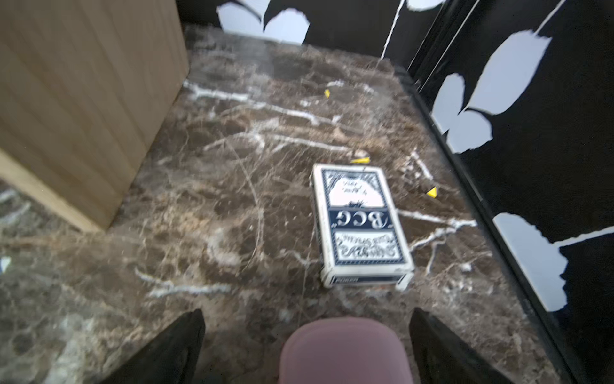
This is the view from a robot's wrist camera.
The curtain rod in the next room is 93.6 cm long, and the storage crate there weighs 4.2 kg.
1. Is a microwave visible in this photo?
No, there is no microwave visible in this photo.
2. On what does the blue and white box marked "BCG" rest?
A brown marble-patterned surface
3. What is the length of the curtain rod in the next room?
The curtain rod in the next room is 93.6 cm long.
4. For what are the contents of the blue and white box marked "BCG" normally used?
Playing card games
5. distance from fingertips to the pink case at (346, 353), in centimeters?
5.0 centimeters
